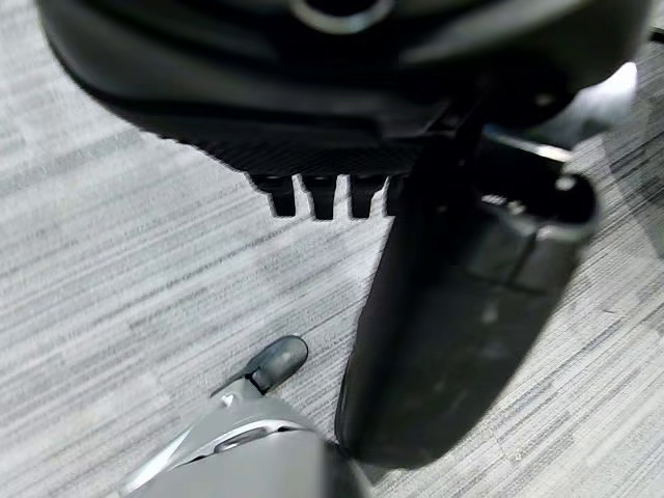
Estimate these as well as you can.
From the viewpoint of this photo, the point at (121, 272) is 554 mm away.
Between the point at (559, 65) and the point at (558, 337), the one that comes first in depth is the point at (559, 65).
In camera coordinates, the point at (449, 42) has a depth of 42 mm.
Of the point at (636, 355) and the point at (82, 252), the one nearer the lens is the point at (82, 252).
